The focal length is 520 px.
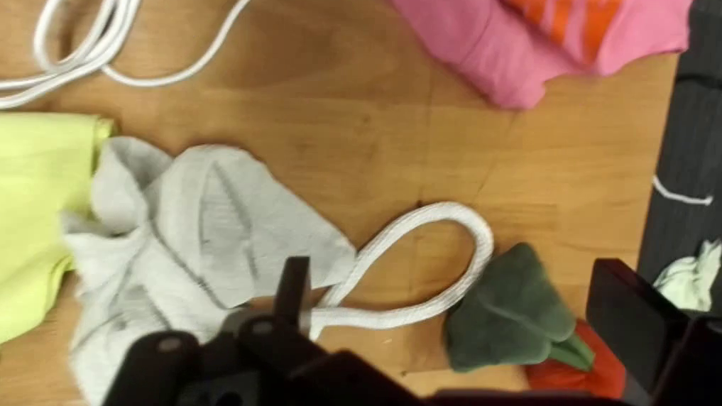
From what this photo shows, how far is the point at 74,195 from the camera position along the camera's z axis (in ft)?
1.085

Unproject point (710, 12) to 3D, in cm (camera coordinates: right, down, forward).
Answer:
(95.8, -52.4, 144.5)

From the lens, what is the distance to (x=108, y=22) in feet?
1.060

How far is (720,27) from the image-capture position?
4.808 ft

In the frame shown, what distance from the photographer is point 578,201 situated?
1.525 ft

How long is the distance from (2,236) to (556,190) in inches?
16.45

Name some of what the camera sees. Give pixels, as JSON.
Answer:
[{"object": "thick white rope", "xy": [381, 317]}]

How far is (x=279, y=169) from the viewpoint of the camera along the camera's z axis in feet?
1.249

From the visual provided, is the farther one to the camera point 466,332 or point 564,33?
point 466,332

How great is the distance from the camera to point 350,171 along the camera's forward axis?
1.299ft

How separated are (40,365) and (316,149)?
25.2 centimetres

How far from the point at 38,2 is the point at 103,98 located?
0.065 metres

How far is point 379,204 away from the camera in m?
0.410

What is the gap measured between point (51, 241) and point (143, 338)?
0.905 ft

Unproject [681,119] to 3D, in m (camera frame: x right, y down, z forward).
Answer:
(0.924, -0.241, 1.515)

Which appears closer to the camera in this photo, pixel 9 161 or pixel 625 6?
pixel 9 161

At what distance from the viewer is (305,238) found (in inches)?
15.41
